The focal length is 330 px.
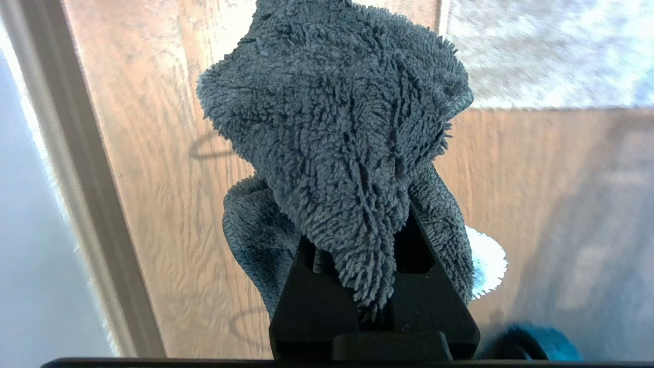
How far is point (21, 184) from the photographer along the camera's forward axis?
0.31 m

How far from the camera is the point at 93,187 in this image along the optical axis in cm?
38.8

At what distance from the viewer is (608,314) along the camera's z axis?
558mm

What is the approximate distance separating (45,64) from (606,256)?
76.2 centimetres

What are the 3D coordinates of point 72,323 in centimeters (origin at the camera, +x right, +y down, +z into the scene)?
(-28.4, 14.9, 37.4)

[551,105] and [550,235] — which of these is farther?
[550,235]

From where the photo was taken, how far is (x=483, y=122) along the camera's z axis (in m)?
0.42

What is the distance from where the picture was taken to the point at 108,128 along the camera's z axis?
0.40m

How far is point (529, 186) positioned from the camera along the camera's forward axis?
0.46m

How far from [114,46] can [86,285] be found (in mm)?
275

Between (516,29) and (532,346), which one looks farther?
(532,346)

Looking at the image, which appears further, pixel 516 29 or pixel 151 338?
pixel 151 338

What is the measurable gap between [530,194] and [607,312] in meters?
0.29

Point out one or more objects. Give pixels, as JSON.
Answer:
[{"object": "cloth", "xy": [336, 154]}]

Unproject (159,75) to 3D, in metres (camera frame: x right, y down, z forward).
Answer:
(-0.188, -0.129, 0.376)

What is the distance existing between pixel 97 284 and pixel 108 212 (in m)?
0.09

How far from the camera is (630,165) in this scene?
0.45 meters

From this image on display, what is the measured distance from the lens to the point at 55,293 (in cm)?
35.0
